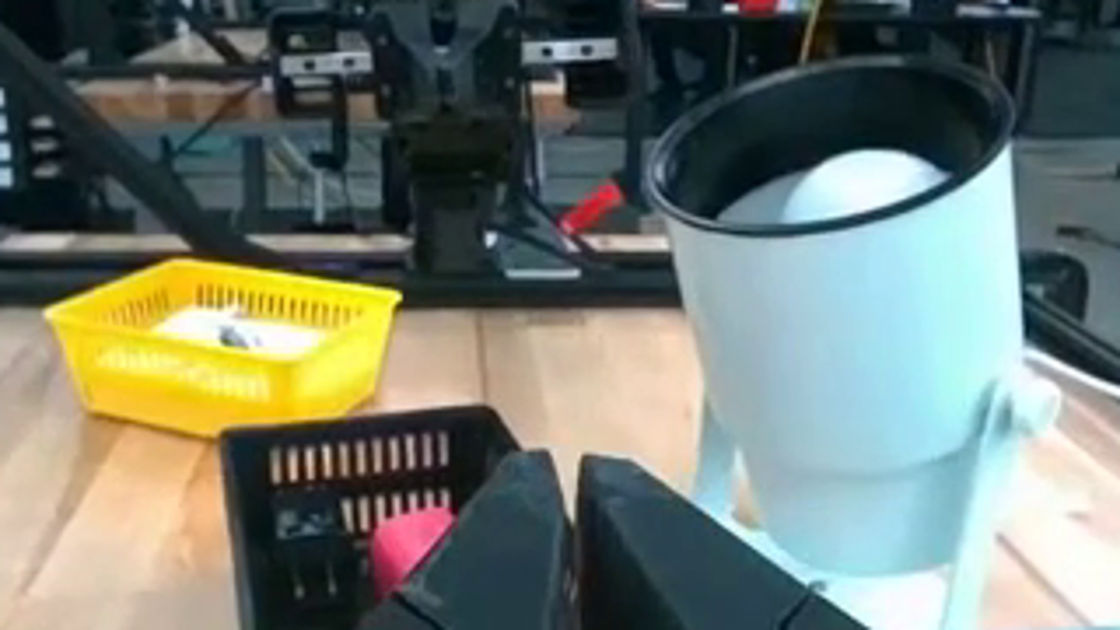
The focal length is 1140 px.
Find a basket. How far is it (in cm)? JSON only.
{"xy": [155, 379], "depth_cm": 56.1}
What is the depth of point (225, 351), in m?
0.539
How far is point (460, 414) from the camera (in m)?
0.473
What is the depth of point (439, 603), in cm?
7.4
